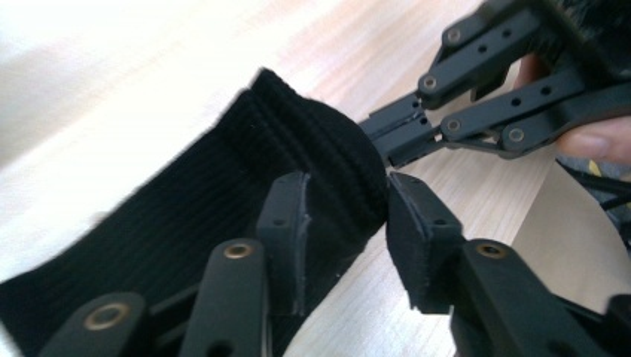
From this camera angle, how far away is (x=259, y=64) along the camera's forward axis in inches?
6.53

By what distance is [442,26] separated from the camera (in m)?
0.217

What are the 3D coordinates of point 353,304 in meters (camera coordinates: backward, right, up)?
(-0.144, 0.017, -0.056)

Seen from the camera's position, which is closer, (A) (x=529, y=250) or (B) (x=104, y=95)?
(B) (x=104, y=95)

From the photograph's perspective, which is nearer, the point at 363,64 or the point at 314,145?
the point at 314,145

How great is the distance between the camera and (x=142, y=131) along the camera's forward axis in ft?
0.453

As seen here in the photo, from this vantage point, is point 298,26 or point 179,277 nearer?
point 179,277

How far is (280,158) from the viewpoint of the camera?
0.373 feet

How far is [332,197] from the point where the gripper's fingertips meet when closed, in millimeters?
10

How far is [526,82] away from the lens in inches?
5.57

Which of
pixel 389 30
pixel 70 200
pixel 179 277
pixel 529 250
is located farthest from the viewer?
pixel 529 250

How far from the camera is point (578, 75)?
0.369 feet

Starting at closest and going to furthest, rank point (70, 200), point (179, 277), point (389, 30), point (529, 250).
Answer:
point (179, 277), point (70, 200), point (389, 30), point (529, 250)

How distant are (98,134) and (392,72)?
15.4 cm

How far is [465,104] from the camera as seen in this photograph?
200 mm

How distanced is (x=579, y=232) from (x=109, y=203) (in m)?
0.328

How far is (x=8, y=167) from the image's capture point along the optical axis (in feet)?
0.393

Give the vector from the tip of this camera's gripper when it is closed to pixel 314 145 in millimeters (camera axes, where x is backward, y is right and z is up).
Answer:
(5, -10, 19)

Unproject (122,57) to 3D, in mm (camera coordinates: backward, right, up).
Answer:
(-146, -88, 55)

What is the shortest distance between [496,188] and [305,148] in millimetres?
133

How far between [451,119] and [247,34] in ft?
0.366

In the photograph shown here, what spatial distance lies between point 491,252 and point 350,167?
0.168ft

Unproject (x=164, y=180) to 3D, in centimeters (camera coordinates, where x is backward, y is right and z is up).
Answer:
(-11.4, -5.3, -0.1)

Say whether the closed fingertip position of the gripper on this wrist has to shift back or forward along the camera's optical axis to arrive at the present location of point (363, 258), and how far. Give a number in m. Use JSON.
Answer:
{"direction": "forward", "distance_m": 0.038}

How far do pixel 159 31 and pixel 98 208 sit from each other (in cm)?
8.8

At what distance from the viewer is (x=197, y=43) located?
0.159m

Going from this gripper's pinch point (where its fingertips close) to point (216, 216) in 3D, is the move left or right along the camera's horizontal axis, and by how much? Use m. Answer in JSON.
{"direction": "left", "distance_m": 0.043}
